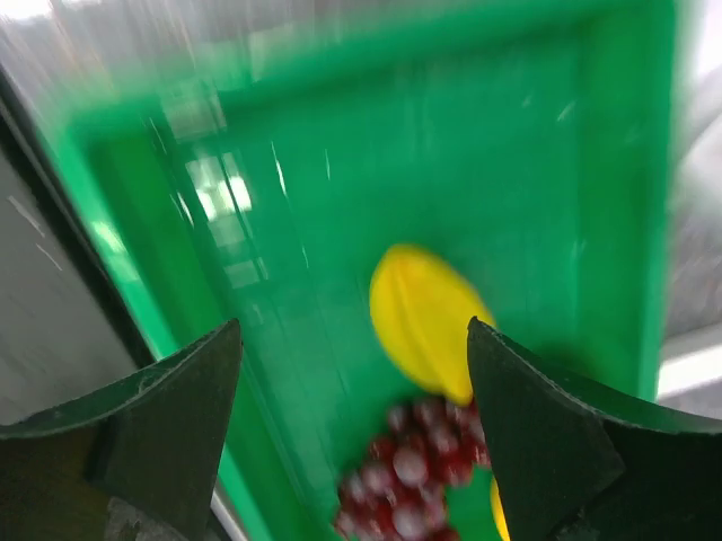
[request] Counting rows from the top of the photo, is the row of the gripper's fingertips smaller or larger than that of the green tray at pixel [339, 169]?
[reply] Larger
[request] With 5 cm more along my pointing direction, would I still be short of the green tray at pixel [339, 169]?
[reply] Yep
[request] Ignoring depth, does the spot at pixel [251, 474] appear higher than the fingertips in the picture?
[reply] Nope
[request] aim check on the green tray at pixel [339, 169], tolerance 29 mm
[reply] Yep
